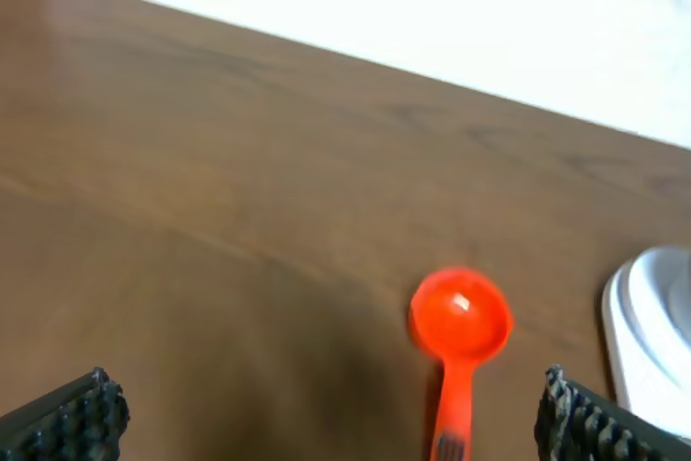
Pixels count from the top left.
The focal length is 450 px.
The distance between the lens and the scale at x=676, y=390 is 0.28 m.
Compared with the fingertips, the scoop at x=460, y=315 sits off to the side by 0.09 m right.
The left/right gap between the gripper fingers and the scale at x=676, y=390 measures 0.22 m right.
The remaining forward travel before the fingers are even with the scoop at x=460, y=315 is 0.18 m.
